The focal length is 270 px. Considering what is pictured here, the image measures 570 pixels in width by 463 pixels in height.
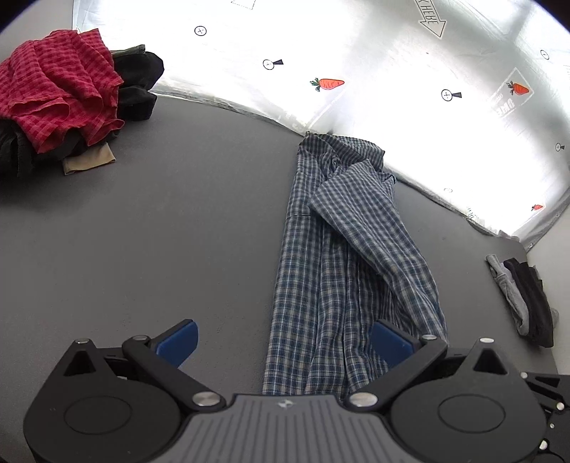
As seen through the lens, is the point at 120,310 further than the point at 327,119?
No

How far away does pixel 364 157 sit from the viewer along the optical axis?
561mm

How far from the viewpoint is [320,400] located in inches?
2.39

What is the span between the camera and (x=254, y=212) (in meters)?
0.371

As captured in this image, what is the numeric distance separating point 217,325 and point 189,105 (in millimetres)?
540

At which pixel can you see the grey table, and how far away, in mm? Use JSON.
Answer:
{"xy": [160, 232], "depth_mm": 291}

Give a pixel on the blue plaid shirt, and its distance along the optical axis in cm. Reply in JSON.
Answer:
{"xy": [338, 267], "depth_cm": 32.8}

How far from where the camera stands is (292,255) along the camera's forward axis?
32.3 centimetres

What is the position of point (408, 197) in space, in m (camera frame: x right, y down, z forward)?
(0.319, -0.156, 0.626)

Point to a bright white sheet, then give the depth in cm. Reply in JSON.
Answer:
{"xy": [392, 71], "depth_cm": 43.8}

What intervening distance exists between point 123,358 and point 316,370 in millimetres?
199

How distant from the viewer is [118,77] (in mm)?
301

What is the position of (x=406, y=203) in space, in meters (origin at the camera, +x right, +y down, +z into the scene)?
(0.298, -0.133, 0.598)

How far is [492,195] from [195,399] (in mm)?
925

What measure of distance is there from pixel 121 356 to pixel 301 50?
0.609 metres

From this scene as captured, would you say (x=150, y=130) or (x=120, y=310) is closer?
(x=120, y=310)

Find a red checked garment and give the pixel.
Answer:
(60,89)

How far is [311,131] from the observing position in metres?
0.608

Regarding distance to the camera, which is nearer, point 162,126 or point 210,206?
point 210,206

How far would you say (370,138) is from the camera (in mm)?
588

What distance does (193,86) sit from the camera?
53.8 centimetres
